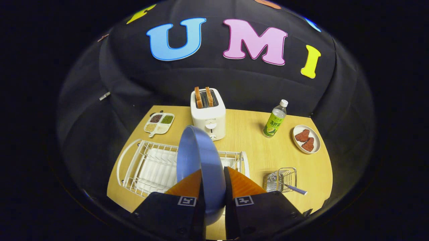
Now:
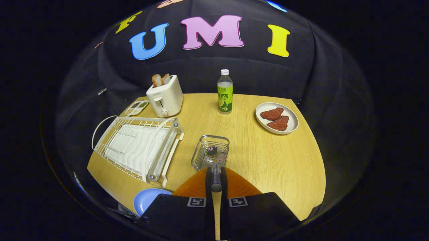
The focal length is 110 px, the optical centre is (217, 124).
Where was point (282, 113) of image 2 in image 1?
[309, 135]
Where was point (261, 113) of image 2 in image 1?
[296, 136]
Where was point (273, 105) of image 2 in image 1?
[303, 127]
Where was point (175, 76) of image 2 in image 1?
[216, 91]
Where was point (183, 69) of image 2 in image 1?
[218, 80]
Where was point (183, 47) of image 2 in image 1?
[224, 55]
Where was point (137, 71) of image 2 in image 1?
[154, 74]
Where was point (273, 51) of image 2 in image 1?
[304, 72]
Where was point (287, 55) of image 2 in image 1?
[314, 76]
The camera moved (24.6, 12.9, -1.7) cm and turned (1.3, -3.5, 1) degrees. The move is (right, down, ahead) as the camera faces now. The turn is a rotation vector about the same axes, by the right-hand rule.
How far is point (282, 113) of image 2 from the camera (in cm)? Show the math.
Same point in image 1: (309, 135)
Lens distortion: too large to triangulate
Estimated depth ≈ 44.4 cm
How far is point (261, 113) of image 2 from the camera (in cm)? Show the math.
Same point in image 1: (296, 136)
Lens distortion: too large to triangulate
Estimated depth ≈ 44.5 cm
